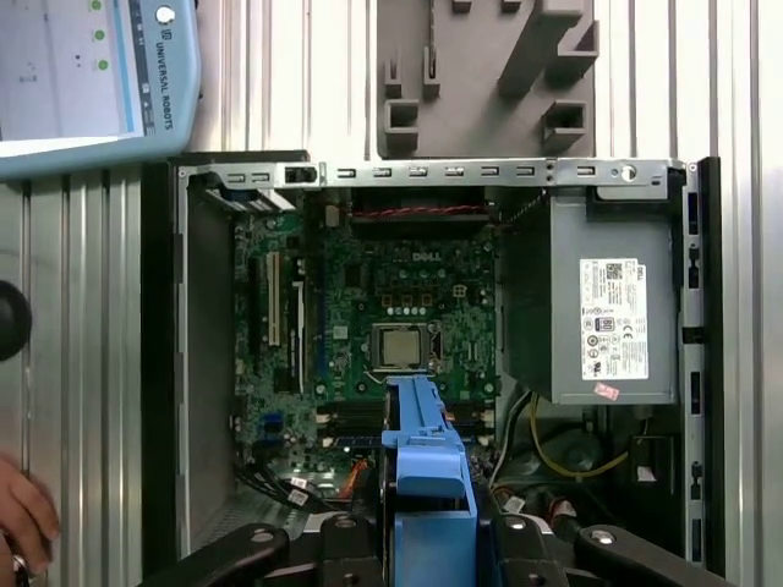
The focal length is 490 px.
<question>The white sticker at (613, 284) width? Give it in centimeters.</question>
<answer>4.2 centimeters.</answer>
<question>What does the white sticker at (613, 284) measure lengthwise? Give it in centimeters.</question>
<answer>7.7 centimeters.</answer>
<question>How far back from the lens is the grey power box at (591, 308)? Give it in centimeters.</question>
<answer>30.9 centimeters.</answer>
